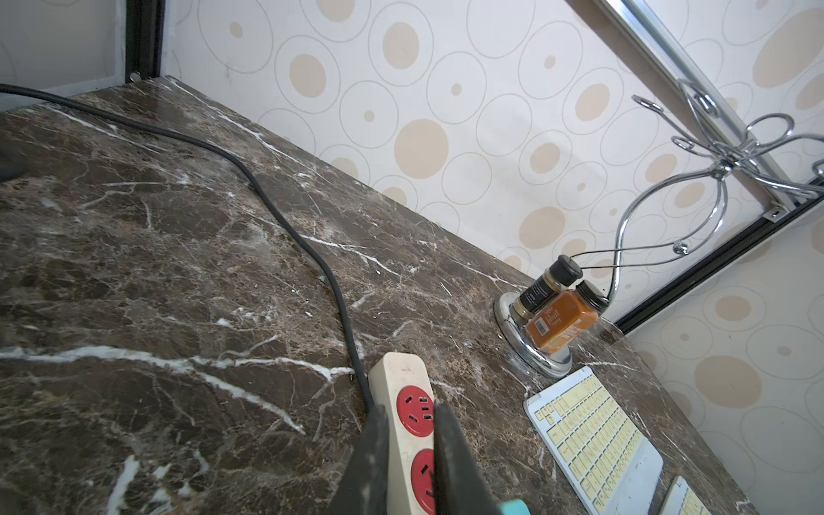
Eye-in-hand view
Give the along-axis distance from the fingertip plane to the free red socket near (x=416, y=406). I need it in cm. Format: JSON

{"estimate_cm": 9.3}

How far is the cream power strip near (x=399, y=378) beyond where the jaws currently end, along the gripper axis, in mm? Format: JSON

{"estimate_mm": 111}

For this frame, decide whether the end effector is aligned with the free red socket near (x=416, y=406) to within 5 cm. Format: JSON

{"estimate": false}

